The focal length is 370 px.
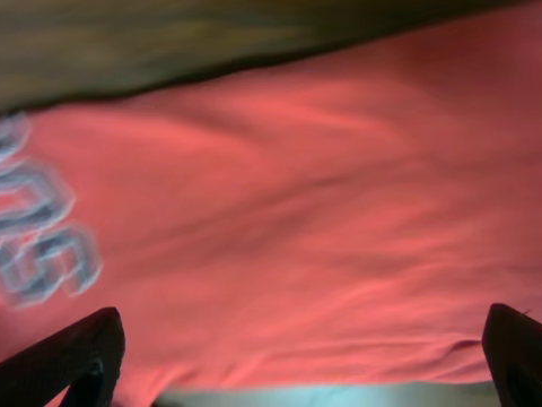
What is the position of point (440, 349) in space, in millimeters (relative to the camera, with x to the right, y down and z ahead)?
(100, 86, 206)

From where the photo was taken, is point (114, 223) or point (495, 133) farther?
point (114, 223)

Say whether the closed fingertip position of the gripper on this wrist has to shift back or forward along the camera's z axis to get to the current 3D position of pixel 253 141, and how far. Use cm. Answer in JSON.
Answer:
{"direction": "forward", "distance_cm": 7.4}

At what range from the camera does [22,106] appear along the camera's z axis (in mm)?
170

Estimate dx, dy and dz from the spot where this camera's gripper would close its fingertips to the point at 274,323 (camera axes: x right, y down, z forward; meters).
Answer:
(-0.005, 0.032, 0.109)

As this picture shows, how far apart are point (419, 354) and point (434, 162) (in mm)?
115

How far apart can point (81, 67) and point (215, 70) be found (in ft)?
0.187

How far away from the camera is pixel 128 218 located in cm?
18.6

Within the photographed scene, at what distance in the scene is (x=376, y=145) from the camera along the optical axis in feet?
0.553

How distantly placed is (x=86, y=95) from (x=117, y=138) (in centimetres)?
2.2

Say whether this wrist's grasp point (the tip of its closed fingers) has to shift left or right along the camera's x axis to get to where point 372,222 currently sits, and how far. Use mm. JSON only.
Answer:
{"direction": "right", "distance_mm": 44}

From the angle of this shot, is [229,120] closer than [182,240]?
Yes

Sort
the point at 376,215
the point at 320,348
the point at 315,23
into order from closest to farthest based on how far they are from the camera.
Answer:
the point at 315,23 → the point at 376,215 → the point at 320,348

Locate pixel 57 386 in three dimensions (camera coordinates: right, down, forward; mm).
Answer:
(-43, 37, 78)

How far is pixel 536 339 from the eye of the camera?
0.071 meters

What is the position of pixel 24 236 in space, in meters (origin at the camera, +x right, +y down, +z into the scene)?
(-0.121, 0.016, 0.189)

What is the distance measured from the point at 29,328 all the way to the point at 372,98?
8.58 inches

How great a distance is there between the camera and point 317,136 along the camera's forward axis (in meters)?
0.168

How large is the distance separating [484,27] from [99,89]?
17.0cm

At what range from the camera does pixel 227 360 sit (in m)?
0.214

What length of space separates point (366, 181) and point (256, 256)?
0.067 metres

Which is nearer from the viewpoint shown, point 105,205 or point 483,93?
point 483,93

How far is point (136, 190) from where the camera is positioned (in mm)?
181

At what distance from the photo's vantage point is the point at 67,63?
0.163 meters

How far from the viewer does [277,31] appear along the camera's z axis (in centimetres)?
15.5

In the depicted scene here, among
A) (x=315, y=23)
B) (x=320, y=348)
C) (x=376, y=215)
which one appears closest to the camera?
(x=315, y=23)

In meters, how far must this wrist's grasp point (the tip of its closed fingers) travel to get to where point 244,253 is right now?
0.098
